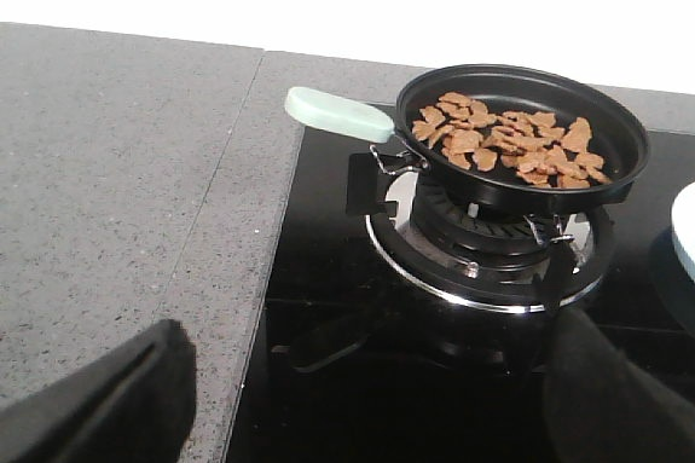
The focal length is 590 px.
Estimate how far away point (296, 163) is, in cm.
48.2
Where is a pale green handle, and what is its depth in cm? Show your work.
Position in the image: (320, 110)
Edge pixels: (285, 100), (393, 131)
Size in the image = √((393 - 285)² + (131 - 100)²) = 112 px
Real size ≈ 6.2 cm
Depth = focal length · real size / size in the image = 590 · 6.2 / 112 = 32.7 cm
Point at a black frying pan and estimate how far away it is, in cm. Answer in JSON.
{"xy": [505, 87], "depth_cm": 45.3}
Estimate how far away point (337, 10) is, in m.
0.614
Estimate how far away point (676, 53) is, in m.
0.636
